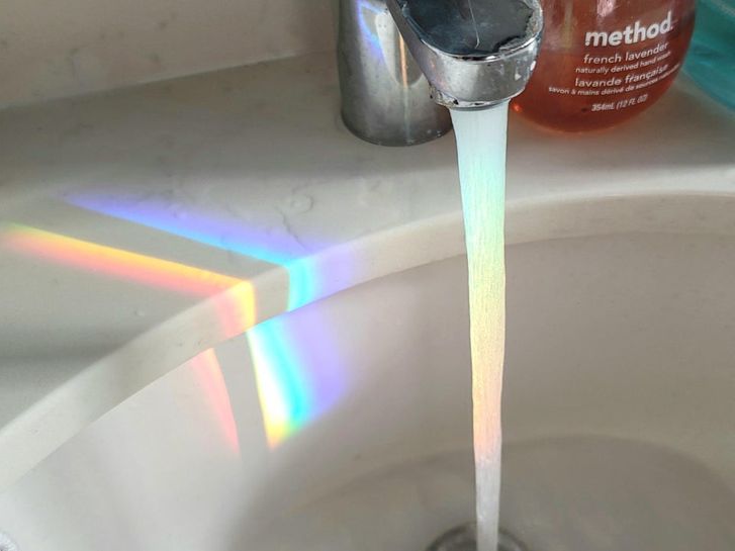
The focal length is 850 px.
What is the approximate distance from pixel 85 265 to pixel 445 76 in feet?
0.62

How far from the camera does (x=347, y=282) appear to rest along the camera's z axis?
400mm

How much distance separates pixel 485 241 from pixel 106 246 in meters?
0.17

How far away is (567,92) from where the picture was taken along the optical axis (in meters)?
0.42

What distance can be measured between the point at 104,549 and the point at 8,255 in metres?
0.15

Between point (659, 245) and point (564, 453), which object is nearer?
point (659, 245)

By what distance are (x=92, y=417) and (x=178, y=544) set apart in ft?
0.46

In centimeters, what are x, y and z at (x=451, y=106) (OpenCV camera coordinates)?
(3, -6, 31)

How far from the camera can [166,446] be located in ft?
1.39

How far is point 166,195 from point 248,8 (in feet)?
0.41

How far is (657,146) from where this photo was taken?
43cm

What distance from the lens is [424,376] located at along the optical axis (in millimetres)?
484

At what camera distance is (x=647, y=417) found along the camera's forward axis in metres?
0.52

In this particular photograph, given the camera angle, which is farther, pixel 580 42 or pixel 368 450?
pixel 368 450

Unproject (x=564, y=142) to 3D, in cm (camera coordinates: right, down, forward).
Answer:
(10, -7, 44)

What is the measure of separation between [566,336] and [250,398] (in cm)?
18

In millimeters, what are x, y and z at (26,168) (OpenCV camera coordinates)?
(-177, -56, 440)

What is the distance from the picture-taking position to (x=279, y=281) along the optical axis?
0.38 m

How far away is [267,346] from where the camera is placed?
427 mm

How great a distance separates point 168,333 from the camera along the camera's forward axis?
36cm
